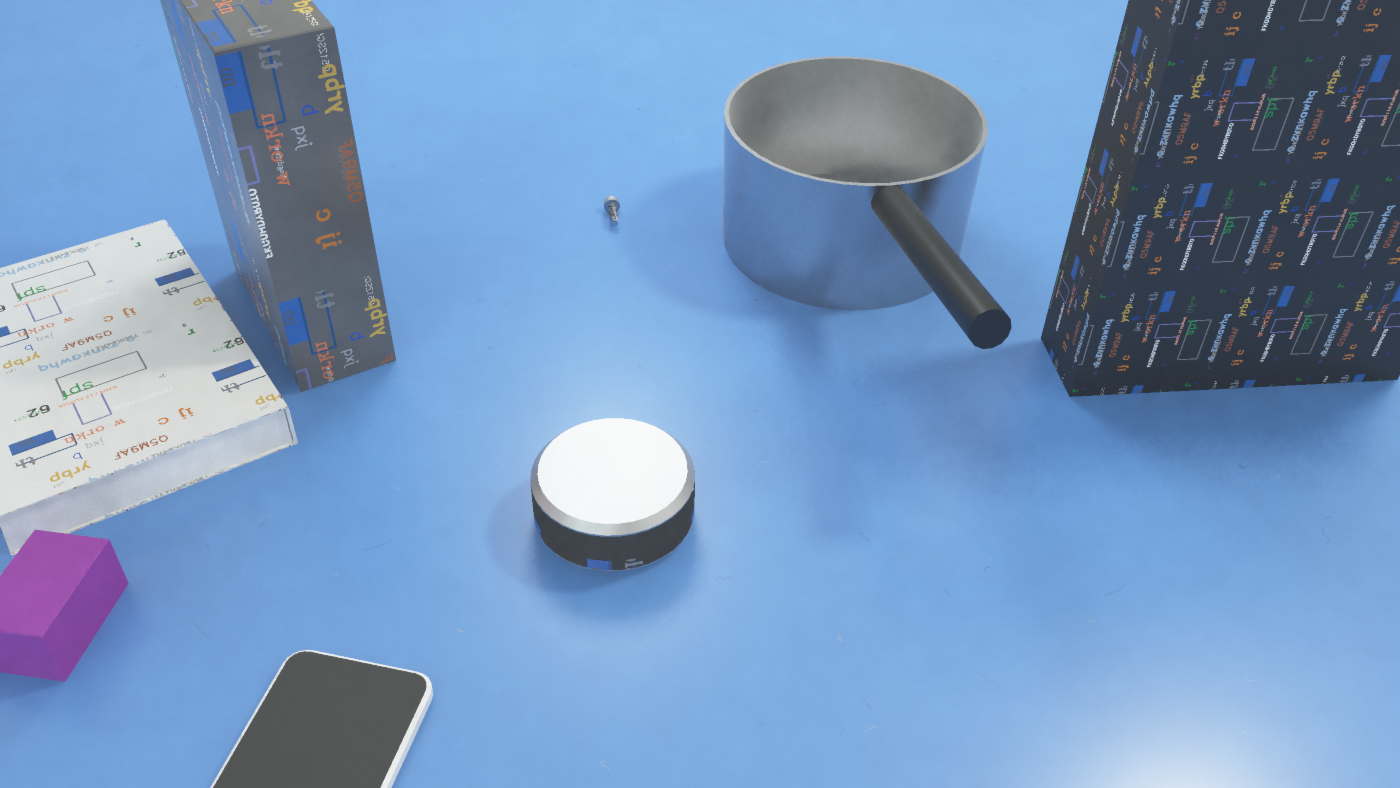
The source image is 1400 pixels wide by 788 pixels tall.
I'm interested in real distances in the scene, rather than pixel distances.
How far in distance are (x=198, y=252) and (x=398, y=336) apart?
174 millimetres

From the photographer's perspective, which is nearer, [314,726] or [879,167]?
[314,726]

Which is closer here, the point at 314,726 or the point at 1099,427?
the point at 314,726

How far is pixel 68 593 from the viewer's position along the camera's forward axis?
56.7cm

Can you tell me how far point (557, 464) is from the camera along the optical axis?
0.635m

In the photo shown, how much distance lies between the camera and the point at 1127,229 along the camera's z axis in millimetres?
658

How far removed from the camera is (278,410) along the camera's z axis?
2.208 feet

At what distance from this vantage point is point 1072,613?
61.3cm

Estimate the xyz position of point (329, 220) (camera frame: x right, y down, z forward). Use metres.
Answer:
(-0.201, -0.094, 0.668)

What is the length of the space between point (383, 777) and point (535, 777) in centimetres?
6.5

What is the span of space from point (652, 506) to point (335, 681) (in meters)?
0.170

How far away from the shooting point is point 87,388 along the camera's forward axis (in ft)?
2.239

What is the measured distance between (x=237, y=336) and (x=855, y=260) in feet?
1.228

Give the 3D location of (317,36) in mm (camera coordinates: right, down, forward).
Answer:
(-188, -176, 605)

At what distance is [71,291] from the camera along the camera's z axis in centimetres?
74.9

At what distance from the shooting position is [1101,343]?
2.329 feet

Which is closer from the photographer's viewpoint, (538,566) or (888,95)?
(538,566)

